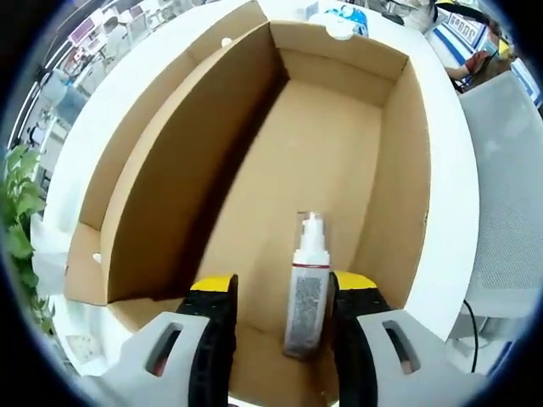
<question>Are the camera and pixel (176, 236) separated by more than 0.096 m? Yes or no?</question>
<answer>Yes.</answer>
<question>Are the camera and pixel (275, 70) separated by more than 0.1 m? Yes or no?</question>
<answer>Yes.</answer>
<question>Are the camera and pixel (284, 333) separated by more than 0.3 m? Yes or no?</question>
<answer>No.</answer>
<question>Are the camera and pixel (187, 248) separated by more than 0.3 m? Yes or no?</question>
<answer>No.</answer>
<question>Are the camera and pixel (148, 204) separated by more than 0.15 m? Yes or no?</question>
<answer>No.</answer>
